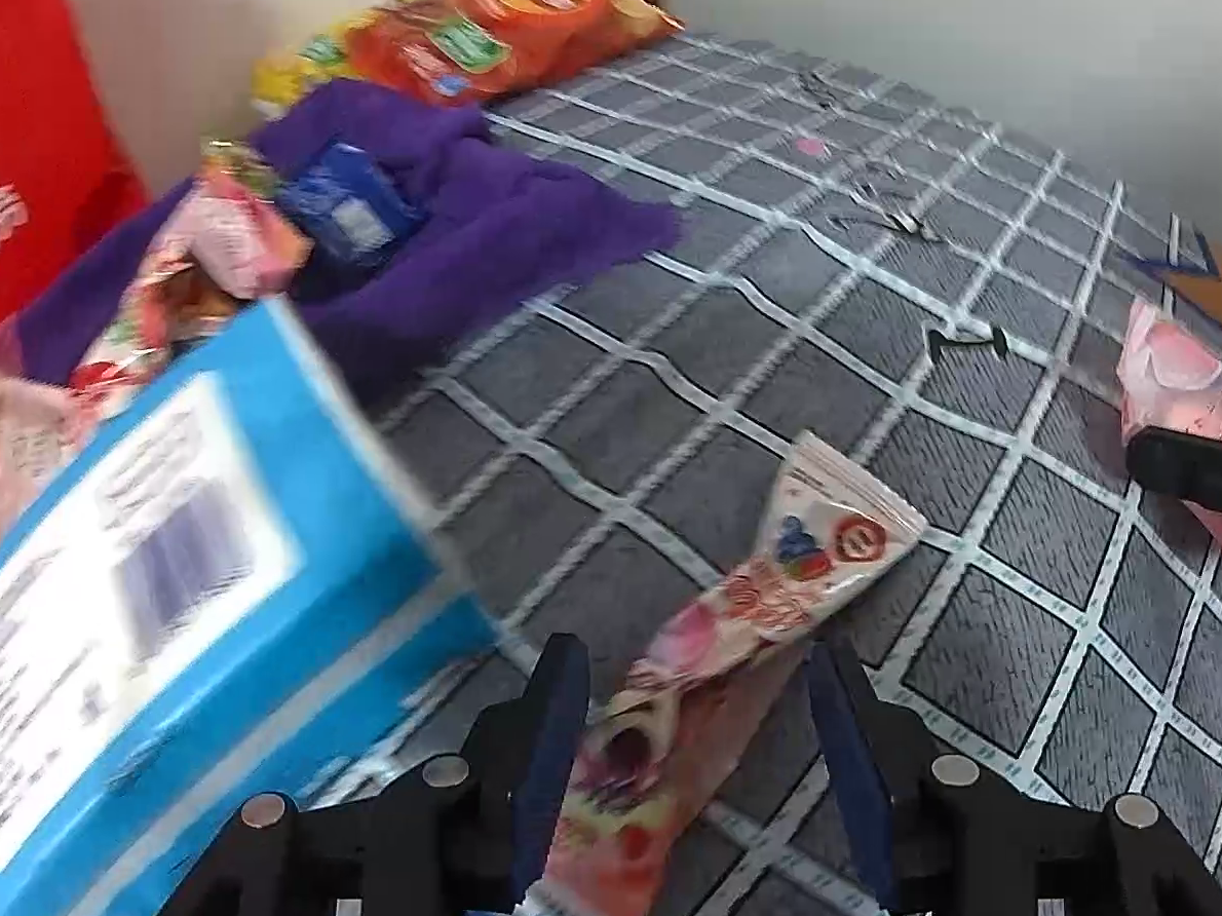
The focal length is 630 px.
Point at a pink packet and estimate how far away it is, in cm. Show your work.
Location: (695, 697)
Edges: (650, 643), (759, 722)
Size in the image = √((759 − 650)² + (722 − 643)²) = 135 px
Physical size ≈ 2.9 cm
Depth = focal length × physical size / size in the image = 630 × 2.9 / 135 = 13.5 cm
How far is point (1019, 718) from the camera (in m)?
0.124
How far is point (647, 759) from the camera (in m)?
0.117
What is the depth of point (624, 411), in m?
0.173
